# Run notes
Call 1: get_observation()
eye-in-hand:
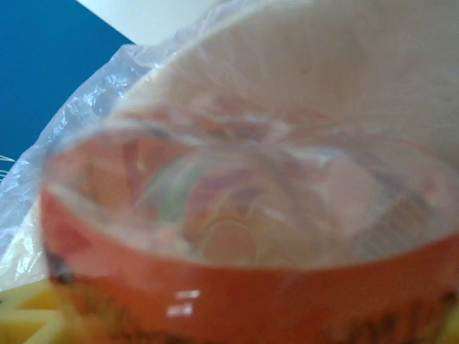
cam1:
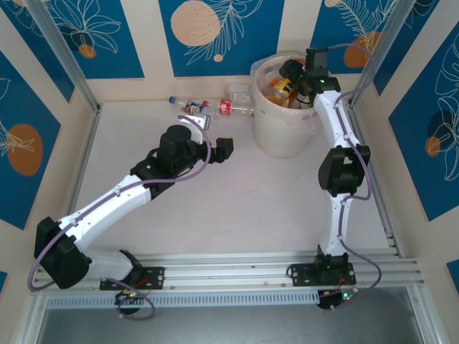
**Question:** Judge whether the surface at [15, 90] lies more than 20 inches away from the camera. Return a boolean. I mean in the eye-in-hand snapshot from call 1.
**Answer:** false

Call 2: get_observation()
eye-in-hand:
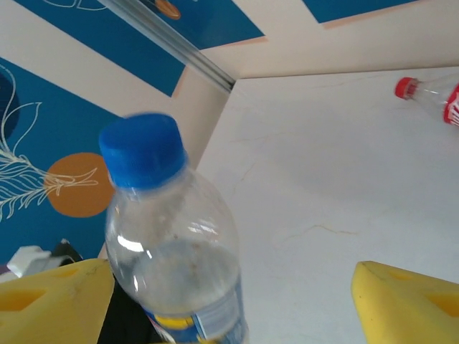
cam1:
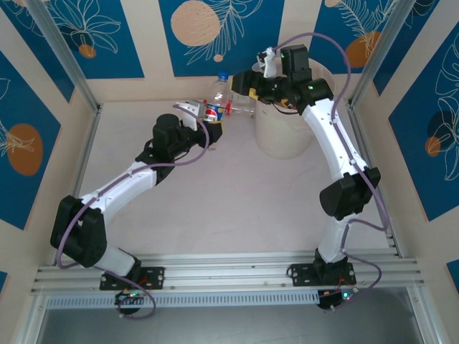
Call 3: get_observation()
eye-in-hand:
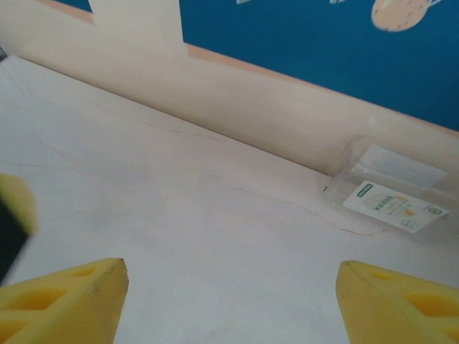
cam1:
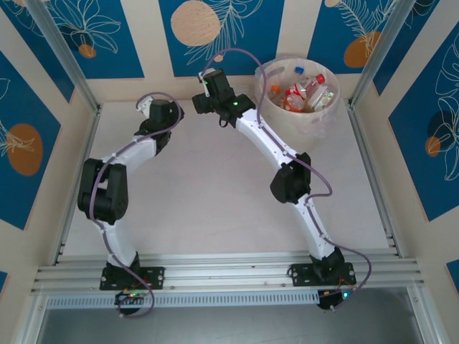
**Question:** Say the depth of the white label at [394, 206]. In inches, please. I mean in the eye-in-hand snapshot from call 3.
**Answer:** 12.1

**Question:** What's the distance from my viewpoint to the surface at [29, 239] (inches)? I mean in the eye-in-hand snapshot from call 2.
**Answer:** 24.7

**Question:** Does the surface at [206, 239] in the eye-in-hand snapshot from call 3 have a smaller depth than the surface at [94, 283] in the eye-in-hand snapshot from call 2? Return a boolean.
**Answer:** false

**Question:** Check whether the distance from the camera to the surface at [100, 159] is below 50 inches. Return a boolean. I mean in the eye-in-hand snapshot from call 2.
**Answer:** true

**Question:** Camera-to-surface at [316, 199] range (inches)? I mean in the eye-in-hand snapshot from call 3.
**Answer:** 14.2

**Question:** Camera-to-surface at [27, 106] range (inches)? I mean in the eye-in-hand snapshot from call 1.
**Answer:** 8.0

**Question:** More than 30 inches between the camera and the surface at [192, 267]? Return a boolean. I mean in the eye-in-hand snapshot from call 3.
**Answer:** false

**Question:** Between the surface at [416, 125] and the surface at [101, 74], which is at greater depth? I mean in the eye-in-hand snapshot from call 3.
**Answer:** surface at [101, 74]

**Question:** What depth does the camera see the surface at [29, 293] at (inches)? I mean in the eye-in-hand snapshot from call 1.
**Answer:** 2.7

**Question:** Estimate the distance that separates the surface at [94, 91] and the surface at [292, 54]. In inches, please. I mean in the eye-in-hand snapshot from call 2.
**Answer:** 17.7

